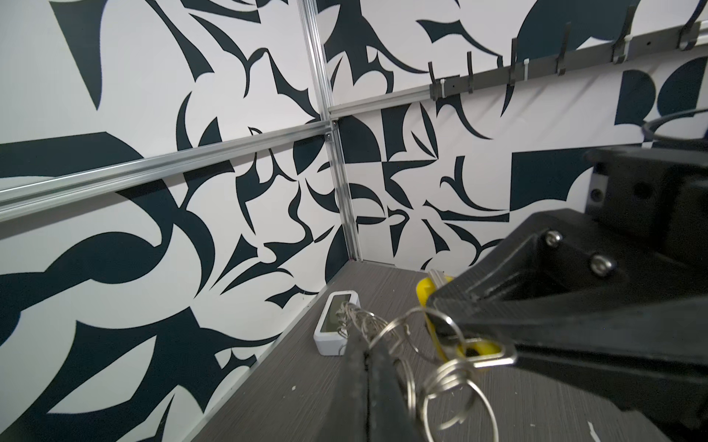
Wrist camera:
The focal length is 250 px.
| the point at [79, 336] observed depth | 33.1 centimetres |
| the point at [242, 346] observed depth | 53.1 centimetres |
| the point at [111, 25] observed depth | 34.3 centimetres |
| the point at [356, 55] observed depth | 65.1 centimetres |
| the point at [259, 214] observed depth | 56.9 centimetres |
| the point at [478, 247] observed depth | 67.4 centimetres |
